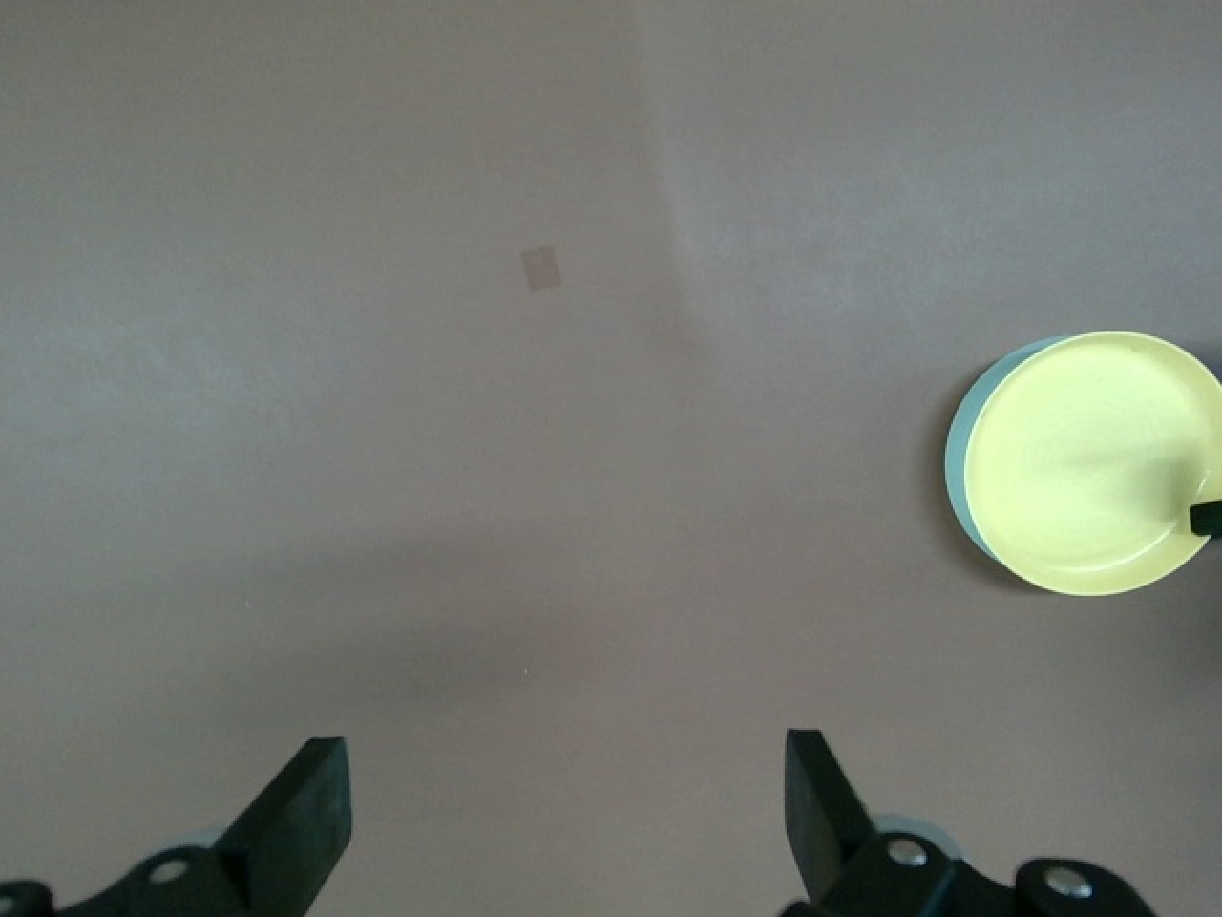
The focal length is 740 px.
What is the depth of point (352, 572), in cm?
56.7
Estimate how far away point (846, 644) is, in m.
0.565
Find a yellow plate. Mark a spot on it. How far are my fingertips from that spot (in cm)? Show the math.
Where the fingertips would meet: at (570, 746), depth ≈ 16.4 cm
Yellow plate: at (1096, 440), depth ≈ 53.8 cm
Ahead = object depth - fingertip depth = 53.8 - 16.4 = 37.4 cm
Right of the fingertips ≈ 36.2 cm
Down from the fingertips ≈ -8.2 cm
Total distance = √(ahead² + right² + down²) = √(37.4² + 36.2² + (-8.2)²) = 52.7 cm
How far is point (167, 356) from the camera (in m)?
0.551
